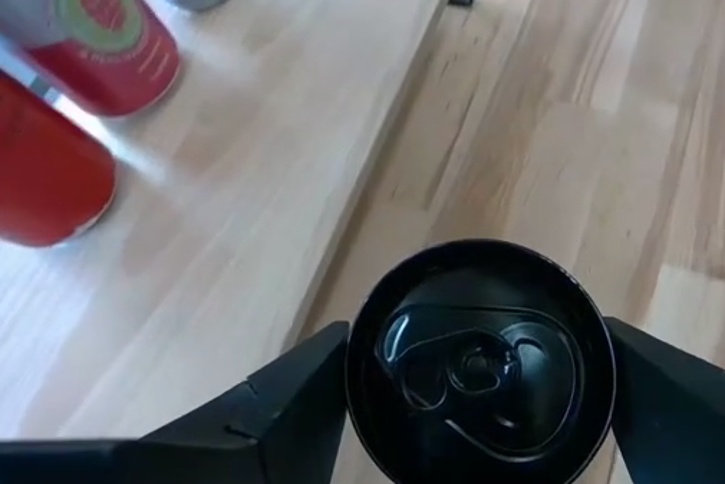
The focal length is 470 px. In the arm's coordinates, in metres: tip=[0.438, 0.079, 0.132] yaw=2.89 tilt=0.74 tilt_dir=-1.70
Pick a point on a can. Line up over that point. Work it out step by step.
Can: at (98, 43)
Spot straight below the gripper: (474, 344)
Gap right in the picture ~ -0.172 m
Gap up in the picture ~ 0.154 m
Picture right, in the arm's axes = (cos(yaw), sin(yaw)) = (cos(2.89), sin(2.89)) = (-0.969, 0.249)
Picture up, in the arm's axes = (-sin(yaw), cos(yaw)) = (-0.249, -0.969)
Move = gap right * picture right + gap up * picture up = -0.172 * (-0.969, 0.249) + 0.154 * (-0.249, -0.969) = (0.128, -0.192) m
New position = tip + move = (0.438, 0.079) + (0.128, -0.192) = (0.566, -0.113) m
Length of the move = sqrt(0.128**2 + (-0.192)**2) = 0.231 m
Lined up to begin with (within 0.02 m)? 0.231 >= 0.02, so no
